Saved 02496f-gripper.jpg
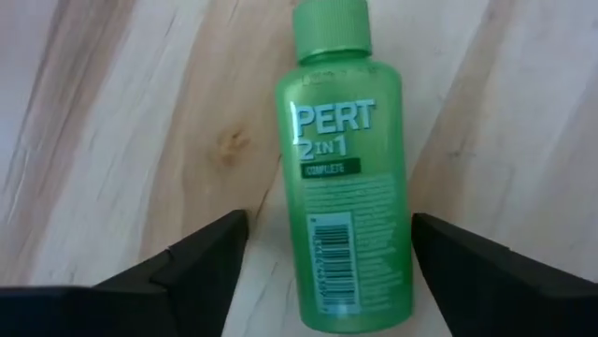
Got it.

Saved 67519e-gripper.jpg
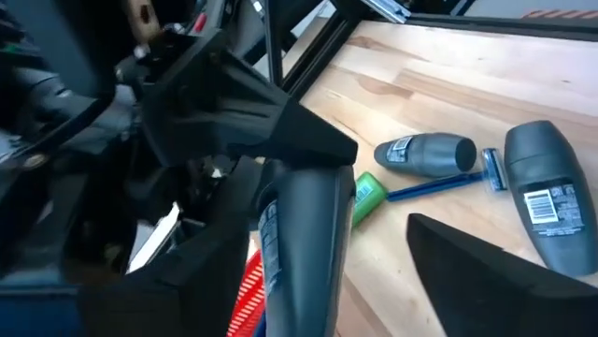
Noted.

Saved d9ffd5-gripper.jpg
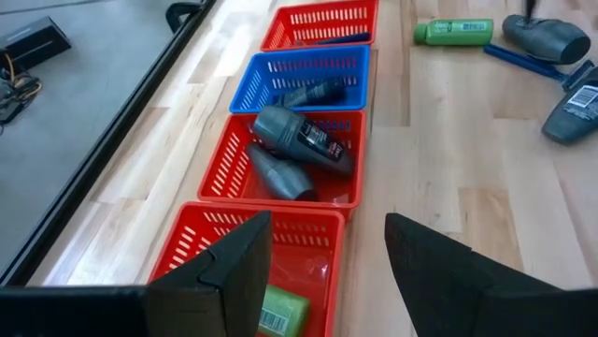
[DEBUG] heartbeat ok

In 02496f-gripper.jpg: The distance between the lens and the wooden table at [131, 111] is 10 centimetres.
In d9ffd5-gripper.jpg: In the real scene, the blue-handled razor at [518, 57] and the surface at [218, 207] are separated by 39 centimetres, point to point.
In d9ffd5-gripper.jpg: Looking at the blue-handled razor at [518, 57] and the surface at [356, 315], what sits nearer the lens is the surface at [356, 315].
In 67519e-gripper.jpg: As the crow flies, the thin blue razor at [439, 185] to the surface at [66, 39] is 30 centimetres.
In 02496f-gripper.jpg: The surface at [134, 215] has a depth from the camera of 10 centimetres.
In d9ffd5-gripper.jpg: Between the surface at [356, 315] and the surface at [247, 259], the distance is 21 centimetres.
